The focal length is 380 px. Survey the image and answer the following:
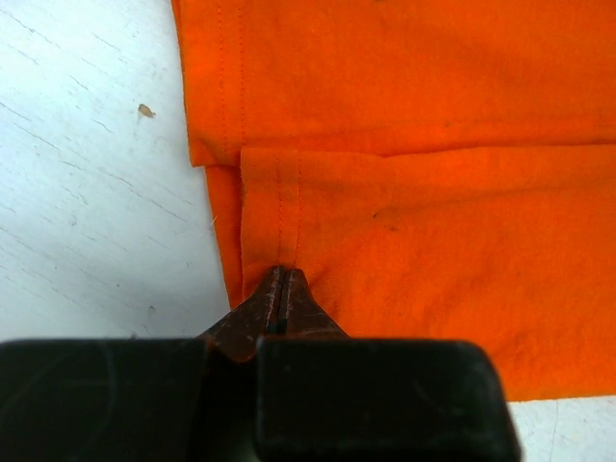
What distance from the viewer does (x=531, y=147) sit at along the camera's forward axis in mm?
142

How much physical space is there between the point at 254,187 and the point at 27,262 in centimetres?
10.2

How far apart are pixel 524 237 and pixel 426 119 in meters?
0.060

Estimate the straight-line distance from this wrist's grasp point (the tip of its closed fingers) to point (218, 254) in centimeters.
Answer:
2.9

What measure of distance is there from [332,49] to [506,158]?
7.7 centimetres

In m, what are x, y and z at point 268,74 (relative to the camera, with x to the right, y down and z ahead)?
(-0.012, -0.060, 0.141)

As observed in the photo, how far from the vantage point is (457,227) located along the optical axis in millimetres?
147

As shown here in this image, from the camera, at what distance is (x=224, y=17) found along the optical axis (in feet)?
0.454

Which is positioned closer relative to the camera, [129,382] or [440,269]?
[129,382]

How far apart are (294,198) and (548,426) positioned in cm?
14.5

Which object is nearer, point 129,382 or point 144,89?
point 129,382

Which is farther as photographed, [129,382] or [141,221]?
[141,221]

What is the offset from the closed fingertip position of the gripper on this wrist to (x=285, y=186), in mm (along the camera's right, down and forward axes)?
(0, -35, -7)

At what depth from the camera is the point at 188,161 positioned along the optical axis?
5.85 inches

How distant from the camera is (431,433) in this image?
3.0 centimetres

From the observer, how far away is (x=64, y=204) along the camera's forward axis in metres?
0.152

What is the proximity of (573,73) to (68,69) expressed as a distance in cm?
19.3

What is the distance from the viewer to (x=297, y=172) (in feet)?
0.464

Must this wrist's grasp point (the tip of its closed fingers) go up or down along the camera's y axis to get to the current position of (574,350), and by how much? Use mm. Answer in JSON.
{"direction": "down", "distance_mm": 30}

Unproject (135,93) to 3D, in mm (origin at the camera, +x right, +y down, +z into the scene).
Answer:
(-64, -55, 146)

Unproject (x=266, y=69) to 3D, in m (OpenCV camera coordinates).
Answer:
(-0.013, -0.062, 0.141)

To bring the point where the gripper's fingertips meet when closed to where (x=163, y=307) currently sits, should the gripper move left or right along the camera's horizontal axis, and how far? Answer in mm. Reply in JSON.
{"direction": "left", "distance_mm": 52}

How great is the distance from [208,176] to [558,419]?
178 millimetres

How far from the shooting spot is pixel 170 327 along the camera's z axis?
0.516 feet

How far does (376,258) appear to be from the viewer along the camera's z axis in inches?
5.81
